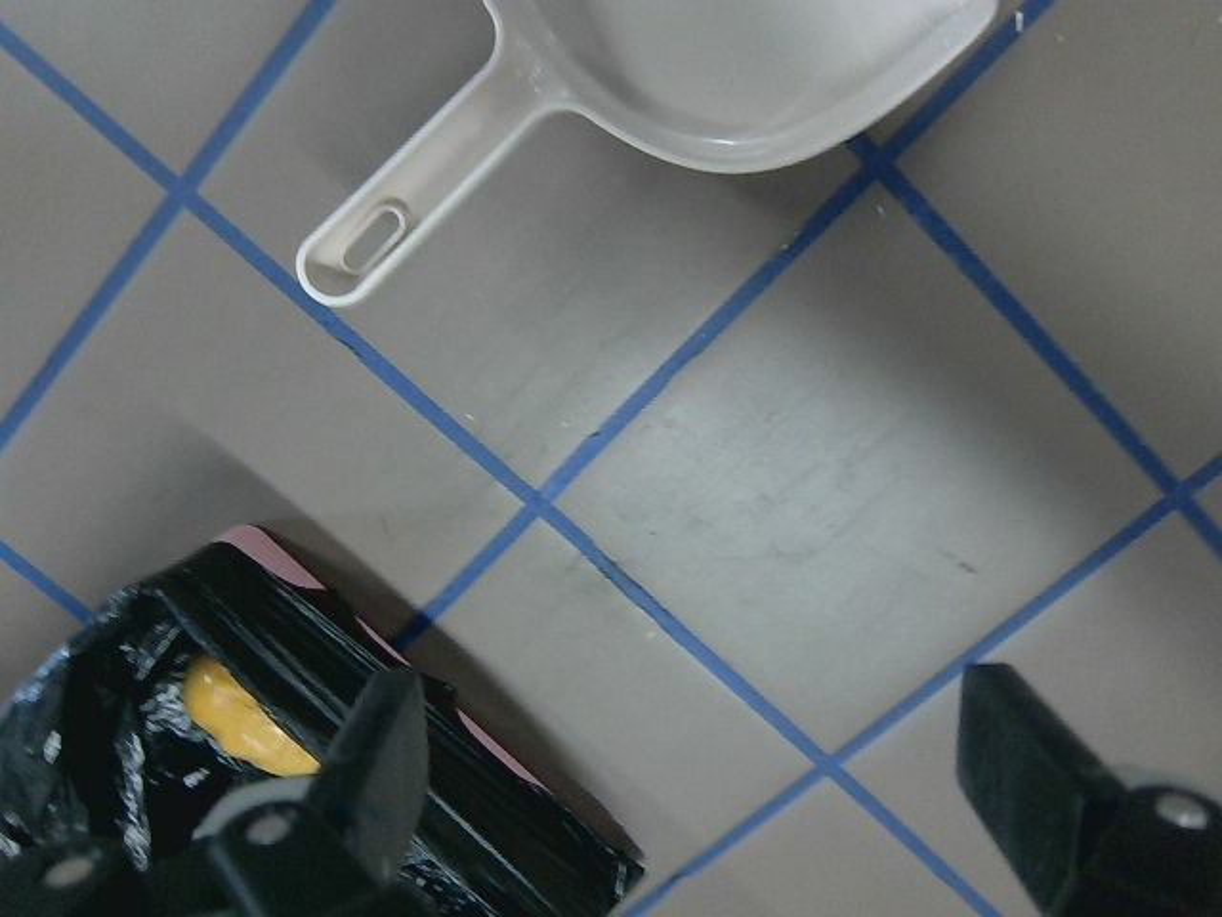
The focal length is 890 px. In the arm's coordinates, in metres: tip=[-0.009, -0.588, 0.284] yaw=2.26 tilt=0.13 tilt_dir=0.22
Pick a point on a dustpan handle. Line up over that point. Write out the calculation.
Dustpan handle: at (434, 170)
Spot straight below the gripper: (698, 336)
Error right in the image ≈ -0.110 m
Error up in the image ≈ 0.084 m
Image right, in the arm's axes = (cos(yaw), sin(yaw)) = (cos(2.26), sin(2.26)) = (-0.636, 0.772)
Image up, in the arm's axes = (-sin(yaw), cos(yaw)) = (-0.772, -0.636)
Move = error right · image right + error up · image up = -0.110 · (-0.636, 0.772) + 0.084 · (-0.772, -0.636) = (0.005, -0.138) m
New position = tip + move = (-0.009, -0.588) + (0.005, -0.138) = (-0.004, -0.726) m
Distance to move = √(0.005² + (-0.138)²) = 0.138 m
Lined up already (within 0.02 m)? 0.138 ≥ 0.02, so no
